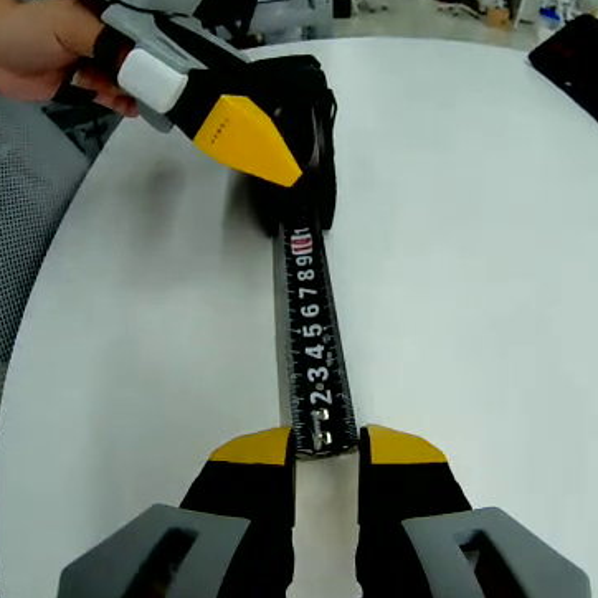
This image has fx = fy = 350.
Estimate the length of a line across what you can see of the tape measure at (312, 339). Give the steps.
True span ≈ 2.3 cm
Endpoints: (282, 344), (339, 336)
Apparent span = √((339 - 282)² + (344 - 336)²) = 58 px
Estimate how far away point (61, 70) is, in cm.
14.1
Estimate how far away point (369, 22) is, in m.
2.85
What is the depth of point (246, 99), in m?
0.14
